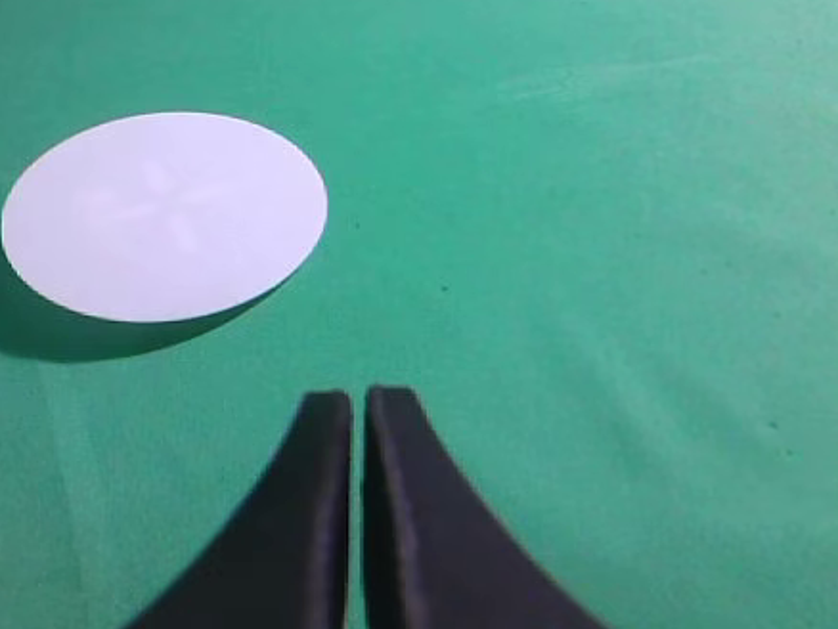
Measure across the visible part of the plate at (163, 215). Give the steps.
Physical size ≈ 11.8 cm
Edge pixels: (0, 217), (326, 217)
Size in the image = 326 - 0 = 326 px
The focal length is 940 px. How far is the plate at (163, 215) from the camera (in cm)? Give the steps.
Distance from the camera = focal length · physical size / size in the image = 940 · 11.8 / 326 = 34.0 cm
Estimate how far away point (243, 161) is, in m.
0.37
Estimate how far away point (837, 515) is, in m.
0.23
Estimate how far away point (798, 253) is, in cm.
30.4
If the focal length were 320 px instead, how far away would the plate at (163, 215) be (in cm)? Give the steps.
Distance from the camera = focal length · physical size / size in the image = 320 · 11.8 / 326 = 11.6 cm
